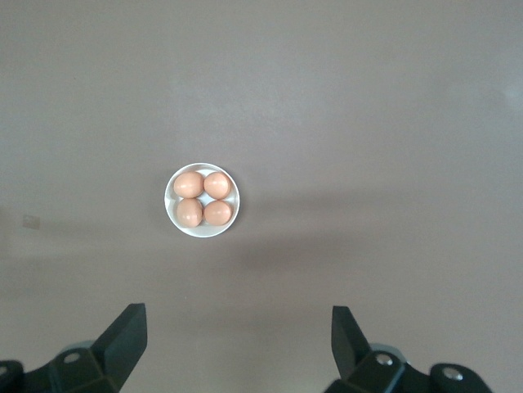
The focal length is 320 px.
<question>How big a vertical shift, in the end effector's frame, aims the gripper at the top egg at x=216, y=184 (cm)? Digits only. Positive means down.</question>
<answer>-4.1</answer>
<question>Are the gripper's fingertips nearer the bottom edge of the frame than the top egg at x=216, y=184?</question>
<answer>yes</answer>
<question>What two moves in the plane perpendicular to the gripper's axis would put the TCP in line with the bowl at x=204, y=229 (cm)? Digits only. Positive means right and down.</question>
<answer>(-8.3, 3.4)</answer>
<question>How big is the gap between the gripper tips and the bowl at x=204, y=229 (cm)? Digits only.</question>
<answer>36.9</answer>
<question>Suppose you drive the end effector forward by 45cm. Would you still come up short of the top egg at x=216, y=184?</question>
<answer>no</answer>
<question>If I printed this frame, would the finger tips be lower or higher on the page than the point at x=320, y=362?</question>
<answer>higher</answer>
